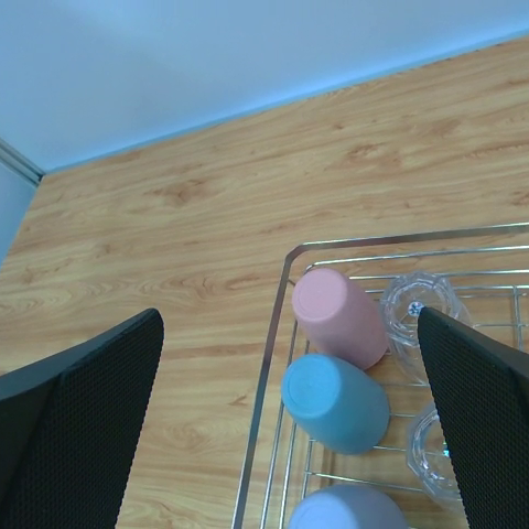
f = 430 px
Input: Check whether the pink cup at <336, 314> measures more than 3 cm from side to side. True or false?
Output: True
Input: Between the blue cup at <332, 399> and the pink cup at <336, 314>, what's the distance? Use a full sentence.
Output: The Euclidean distance from the blue cup at <332, 399> to the pink cup at <336, 314> measures 6.9 cm.
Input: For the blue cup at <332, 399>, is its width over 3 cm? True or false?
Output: True
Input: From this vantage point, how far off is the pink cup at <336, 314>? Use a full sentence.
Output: Looking through the camera, the pink cup at <336, 314> is about 35.2 cm away.
